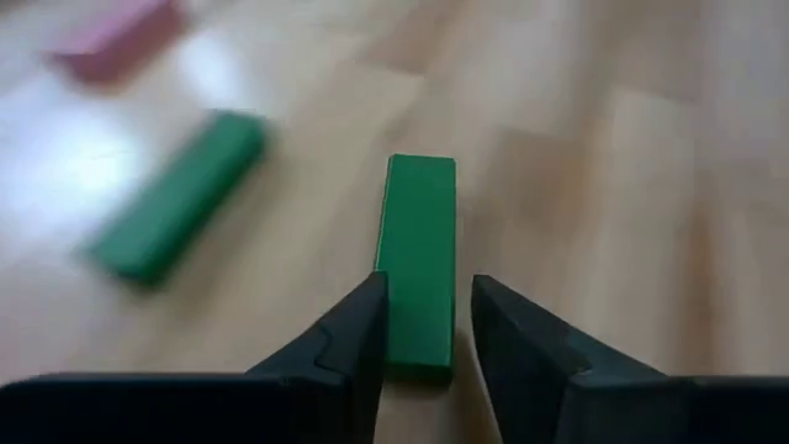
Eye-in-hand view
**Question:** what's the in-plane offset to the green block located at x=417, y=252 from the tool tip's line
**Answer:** The in-plane displacement between the gripper axis and the green block located at x=417, y=252 amounts to 0.5cm to the left and 1.3cm up.

